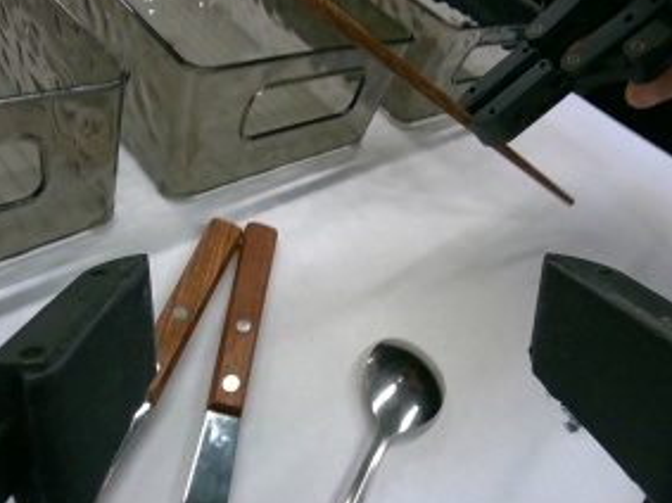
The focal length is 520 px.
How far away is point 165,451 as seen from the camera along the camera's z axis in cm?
17.7

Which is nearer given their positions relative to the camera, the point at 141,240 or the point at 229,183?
the point at 141,240

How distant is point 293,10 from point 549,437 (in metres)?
0.30

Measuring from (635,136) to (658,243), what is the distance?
174 mm

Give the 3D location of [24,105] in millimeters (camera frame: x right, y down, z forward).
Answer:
(-99, -47, 157)

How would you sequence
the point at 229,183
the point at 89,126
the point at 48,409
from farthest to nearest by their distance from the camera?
the point at 229,183 > the point at 89,126 > the point at 48,409

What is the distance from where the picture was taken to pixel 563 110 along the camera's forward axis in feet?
1.65

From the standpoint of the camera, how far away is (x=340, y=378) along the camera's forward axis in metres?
0.22

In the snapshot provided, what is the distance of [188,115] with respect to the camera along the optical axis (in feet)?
0.71

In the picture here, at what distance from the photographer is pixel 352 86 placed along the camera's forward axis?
337 mm

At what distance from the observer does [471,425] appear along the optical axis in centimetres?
23.0

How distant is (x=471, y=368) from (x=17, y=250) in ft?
0.68

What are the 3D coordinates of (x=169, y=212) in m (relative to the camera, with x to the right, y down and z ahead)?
(-0.082, -0.019, 0.249)

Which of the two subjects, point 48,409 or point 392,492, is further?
point 392,492

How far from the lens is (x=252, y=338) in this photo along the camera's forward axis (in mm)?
209

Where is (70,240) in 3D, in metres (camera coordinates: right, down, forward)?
(-0.116, -0.005, 0.218)

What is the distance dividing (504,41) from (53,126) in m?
0.32

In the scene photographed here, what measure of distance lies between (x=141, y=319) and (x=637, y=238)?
1.296 ft

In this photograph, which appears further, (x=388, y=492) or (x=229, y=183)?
(x=229, y=183)

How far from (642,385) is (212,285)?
171 millimetres

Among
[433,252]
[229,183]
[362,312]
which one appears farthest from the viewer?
[433,252]

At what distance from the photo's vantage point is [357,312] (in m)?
0.25

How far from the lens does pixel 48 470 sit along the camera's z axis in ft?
0.21
